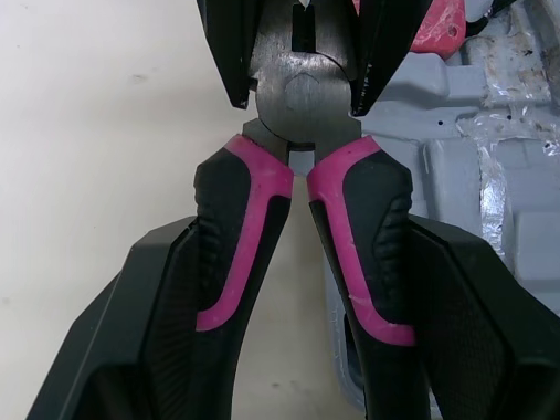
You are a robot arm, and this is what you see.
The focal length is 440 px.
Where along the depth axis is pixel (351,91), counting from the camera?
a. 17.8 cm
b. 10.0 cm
b. 10.0 cm
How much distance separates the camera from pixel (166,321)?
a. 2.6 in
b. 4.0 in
a. 2.6 in
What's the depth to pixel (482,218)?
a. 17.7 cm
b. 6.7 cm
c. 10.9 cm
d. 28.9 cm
a. 17.7 cm
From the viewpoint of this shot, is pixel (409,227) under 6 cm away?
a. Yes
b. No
b. No
